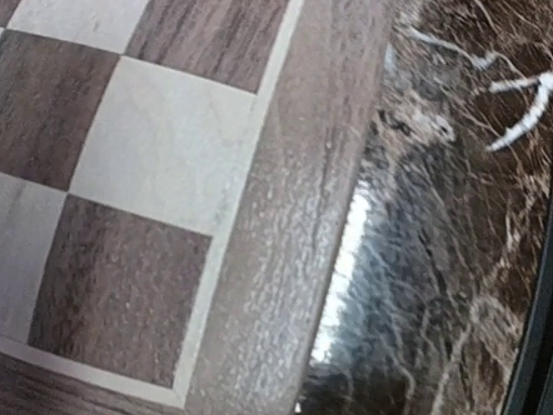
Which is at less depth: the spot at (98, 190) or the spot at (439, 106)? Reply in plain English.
That would be the spot at (98, 190).

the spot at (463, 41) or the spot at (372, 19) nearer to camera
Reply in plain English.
The spot at (372, 19), it seems.

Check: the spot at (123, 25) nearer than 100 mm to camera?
Yes

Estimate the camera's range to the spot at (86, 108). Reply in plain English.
Roughly 69 mm.

